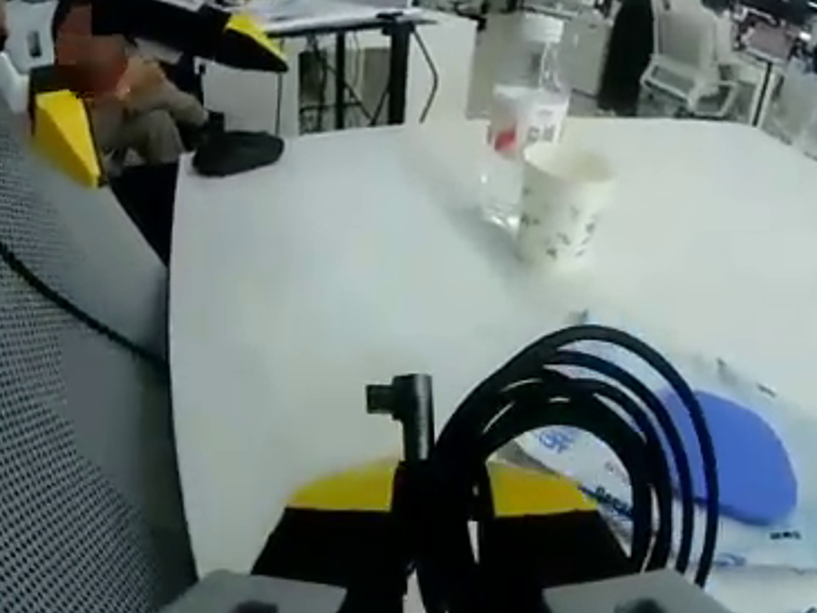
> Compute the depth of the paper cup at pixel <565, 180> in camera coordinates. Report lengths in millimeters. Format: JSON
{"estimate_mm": 306}
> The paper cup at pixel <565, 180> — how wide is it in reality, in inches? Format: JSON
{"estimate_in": 2.3}
